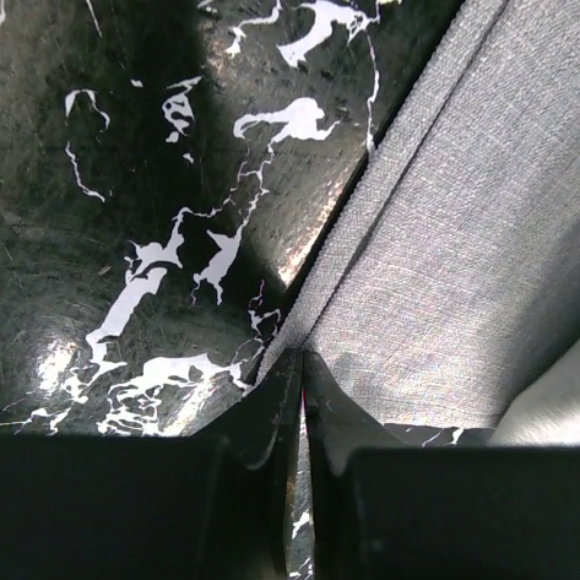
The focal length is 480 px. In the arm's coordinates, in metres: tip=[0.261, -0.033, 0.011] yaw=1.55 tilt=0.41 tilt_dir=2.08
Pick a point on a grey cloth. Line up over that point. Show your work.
Grey cloth: at (530, 177)
Spot straight below the gripper: (297, 354)
Gap right in the picture: about 0.072 m
Gap up in the picture: about 0.051 m
Picture right, in the arm's axes = (cos(yaw), sin(yaw)) = (cos(1.55), sin(1.55)) = (0.021, 1.000)
Picture up, in the arm's axes = (-sin(yaw), cos(yaw)) = (-1.000, 0.021)
Move = gap right * picture right + gap up * picture up = 0.072 * (0.021, 1.000) + 0.051 * (-1.000, 0.021) = (-0.049, 0.073) m
Target = tip + move = (0.261, -0.033) + (-0.049, 0.073) = (0.212, 0.040) m
Distance to move = sqrt((-0.049)^2 + 0.073^2) = 0.088 m
Lined up before moving (within 0.02 m)? 0.088 >= 0.02, so no
